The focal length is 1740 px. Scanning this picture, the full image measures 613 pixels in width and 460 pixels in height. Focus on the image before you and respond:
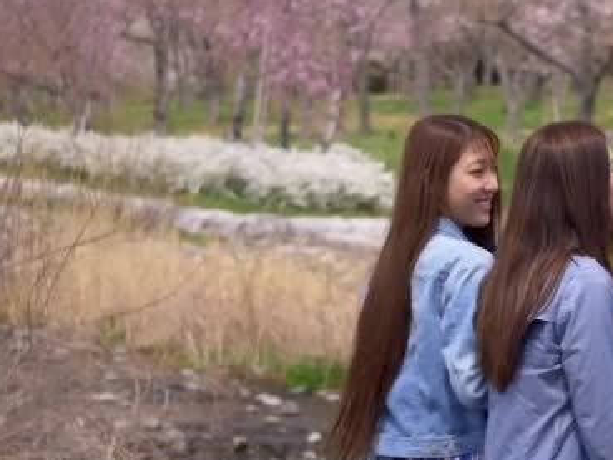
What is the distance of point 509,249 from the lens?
292cm

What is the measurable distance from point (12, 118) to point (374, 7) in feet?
7.85

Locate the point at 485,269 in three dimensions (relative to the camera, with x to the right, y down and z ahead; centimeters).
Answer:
(31, 7, 301)

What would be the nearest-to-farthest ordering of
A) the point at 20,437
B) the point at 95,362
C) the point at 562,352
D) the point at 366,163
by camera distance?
the point at 562,352, the point at 20,437, the point at 95,362, the point at 366,163

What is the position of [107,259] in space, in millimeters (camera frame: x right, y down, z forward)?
(-905, 136, 7921)

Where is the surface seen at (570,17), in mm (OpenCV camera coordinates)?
(1423, -1146, 9331)

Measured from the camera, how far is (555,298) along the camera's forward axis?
282 centimetres

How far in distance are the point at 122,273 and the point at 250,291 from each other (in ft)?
2.08

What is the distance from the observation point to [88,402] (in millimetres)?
6991

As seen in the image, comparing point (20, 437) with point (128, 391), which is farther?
point (128, 391)

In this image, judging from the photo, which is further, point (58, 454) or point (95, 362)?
point (95, 362)

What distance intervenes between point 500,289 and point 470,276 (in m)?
0.13

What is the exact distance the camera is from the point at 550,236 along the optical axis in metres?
2.89

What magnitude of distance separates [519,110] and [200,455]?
2783 mm

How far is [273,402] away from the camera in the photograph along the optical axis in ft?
26.3

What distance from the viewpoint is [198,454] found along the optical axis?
7.45 meters

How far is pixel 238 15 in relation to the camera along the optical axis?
30.4 feet

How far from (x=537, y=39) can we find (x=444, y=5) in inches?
24.2

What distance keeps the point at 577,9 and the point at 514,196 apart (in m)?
6.39

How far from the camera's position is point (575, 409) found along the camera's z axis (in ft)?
9.14

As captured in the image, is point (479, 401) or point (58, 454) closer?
point (479, 401)

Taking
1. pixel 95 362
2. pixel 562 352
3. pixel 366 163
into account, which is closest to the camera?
pixel 562 352

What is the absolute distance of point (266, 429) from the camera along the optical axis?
25.6 feet
